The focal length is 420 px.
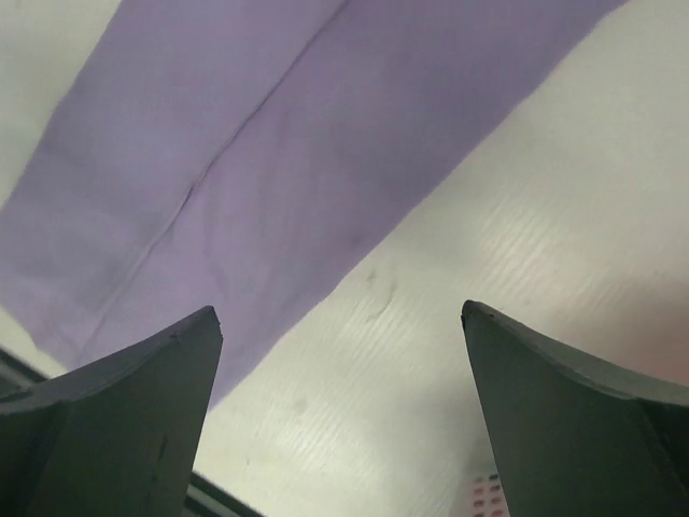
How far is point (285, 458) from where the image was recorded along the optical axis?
13.20 inches

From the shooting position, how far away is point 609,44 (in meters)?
0.242

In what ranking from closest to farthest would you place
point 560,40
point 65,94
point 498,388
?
1. point 498,388
2. point 560,40
3. point 65,94

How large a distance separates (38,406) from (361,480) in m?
0.307

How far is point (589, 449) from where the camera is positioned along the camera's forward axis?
0.074 meters

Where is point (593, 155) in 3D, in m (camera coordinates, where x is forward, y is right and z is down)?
(0.256, 0.153, -0.066)

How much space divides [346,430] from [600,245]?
0.220 metres

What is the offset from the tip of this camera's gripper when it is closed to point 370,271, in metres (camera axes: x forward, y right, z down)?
(0.140, 0.020, -0.012)

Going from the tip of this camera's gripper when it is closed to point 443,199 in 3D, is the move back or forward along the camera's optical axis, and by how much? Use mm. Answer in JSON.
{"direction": "forward", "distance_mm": 124}

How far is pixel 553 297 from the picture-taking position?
278 millimetres

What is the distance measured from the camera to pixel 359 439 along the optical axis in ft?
1.053

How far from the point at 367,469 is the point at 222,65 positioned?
0.310 m

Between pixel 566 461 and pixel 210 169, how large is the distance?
27.0cm

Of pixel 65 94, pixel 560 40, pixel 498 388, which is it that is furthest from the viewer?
pixel 65 94

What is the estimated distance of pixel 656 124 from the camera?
0.811ft

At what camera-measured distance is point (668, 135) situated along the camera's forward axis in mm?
248

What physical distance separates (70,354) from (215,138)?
0.225 metres

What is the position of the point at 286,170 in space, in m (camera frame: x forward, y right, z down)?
(0.282, -0.038, -0.063)

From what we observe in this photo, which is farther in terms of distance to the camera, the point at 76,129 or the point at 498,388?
the point at 76,129

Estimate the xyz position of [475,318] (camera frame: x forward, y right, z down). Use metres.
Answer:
(0.138, 0.043, 0.018)

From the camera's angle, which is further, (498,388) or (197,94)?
(197,94)

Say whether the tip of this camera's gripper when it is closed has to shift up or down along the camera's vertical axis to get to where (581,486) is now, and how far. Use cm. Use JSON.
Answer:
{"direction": "down", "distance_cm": 2.3}

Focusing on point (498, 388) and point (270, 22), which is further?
point (270, 22)

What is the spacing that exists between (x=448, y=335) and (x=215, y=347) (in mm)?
188

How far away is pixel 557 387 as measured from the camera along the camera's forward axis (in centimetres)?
8.5

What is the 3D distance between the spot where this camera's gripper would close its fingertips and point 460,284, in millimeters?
156

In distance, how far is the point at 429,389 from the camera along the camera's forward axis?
0.996 feet
